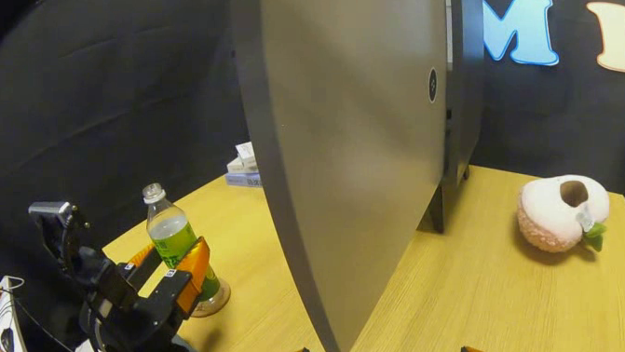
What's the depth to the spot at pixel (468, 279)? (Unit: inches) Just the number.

13.8

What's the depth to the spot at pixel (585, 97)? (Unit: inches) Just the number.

20.9

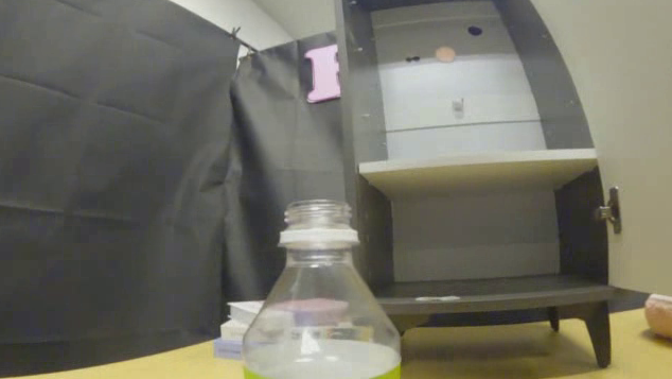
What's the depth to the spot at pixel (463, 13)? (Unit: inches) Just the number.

31.0

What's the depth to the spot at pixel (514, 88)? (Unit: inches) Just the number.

27.8

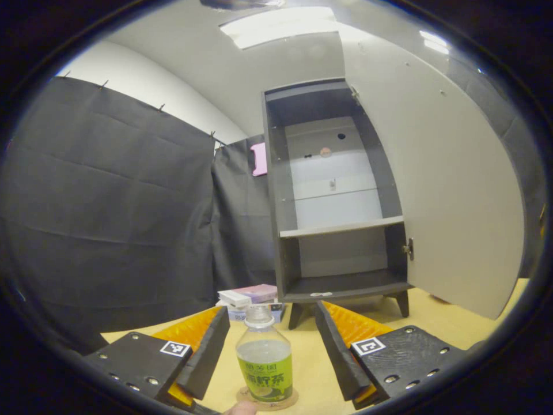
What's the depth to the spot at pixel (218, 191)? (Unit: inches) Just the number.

51.9

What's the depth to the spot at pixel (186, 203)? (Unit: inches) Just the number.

44.1

